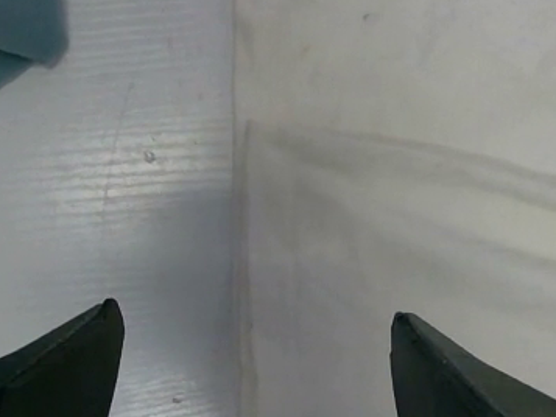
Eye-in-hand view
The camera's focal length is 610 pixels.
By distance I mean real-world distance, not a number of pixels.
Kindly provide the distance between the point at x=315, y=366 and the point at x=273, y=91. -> 13.4 centimeters
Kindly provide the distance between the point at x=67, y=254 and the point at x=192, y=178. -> 6.7 centimeters
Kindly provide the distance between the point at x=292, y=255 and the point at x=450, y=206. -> 8.3 centimeters
